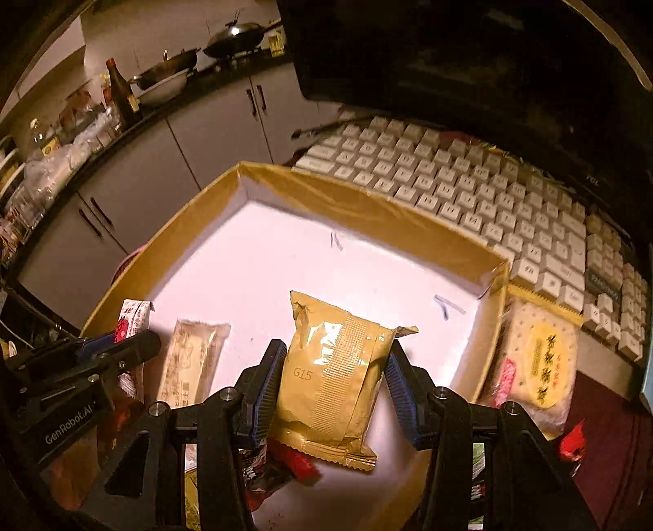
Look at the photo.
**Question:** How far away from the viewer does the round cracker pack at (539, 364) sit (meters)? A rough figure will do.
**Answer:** 0.11 meters

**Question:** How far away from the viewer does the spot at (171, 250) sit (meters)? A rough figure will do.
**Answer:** 0.18 meters

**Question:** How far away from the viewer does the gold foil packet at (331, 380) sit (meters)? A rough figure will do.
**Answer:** 0.10 meters

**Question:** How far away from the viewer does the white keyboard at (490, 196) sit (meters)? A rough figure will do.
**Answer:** 0.17 meters

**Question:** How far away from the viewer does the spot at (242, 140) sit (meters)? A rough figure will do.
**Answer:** 0.88 meters

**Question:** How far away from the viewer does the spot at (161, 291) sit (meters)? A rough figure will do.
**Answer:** 0.18 meters

